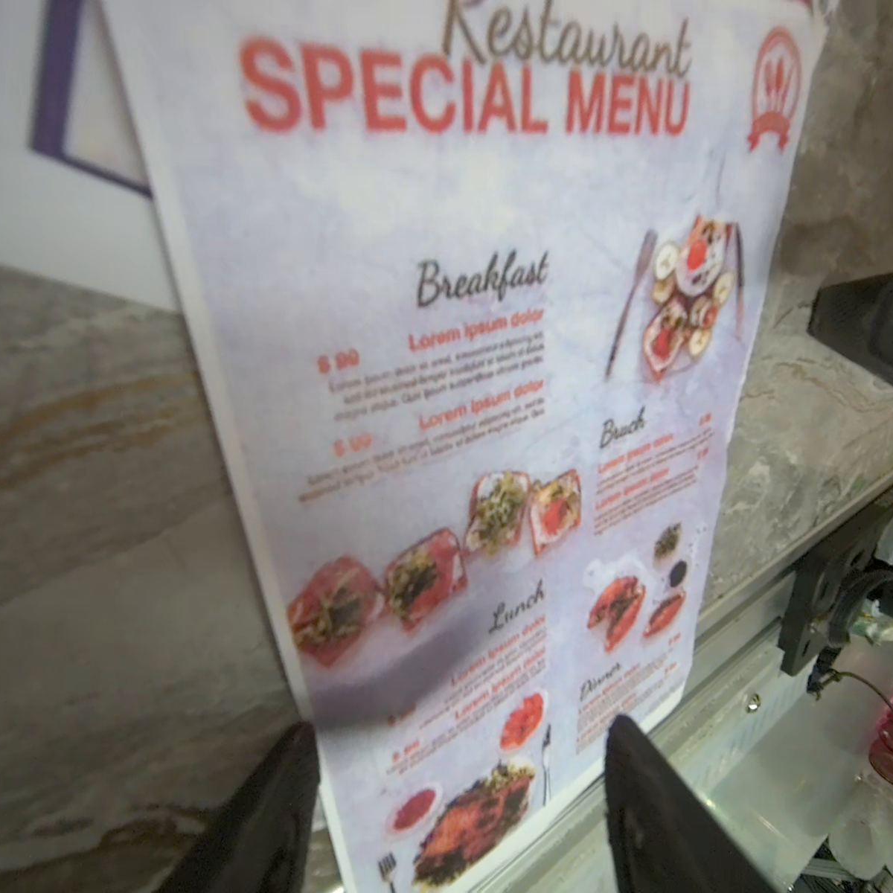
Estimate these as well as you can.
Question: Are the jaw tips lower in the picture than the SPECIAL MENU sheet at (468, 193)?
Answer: yes

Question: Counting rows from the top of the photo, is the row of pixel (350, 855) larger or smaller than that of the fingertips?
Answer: larger

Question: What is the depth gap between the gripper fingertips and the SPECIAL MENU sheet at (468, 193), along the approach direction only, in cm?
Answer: 2.4cm

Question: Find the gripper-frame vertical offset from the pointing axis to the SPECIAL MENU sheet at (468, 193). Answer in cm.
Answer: up: 8.7cm

